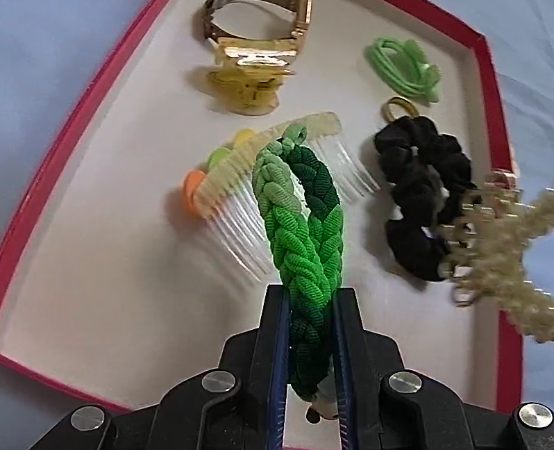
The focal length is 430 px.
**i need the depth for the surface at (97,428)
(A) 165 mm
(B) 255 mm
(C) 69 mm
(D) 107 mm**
C

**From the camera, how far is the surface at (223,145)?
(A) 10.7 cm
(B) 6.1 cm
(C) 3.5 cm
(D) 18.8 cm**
D

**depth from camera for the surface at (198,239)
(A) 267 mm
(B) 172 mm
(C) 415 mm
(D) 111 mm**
B

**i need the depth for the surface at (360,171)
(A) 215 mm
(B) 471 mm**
A

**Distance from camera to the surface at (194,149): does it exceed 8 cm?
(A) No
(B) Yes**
B

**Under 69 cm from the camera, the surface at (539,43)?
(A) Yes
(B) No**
A

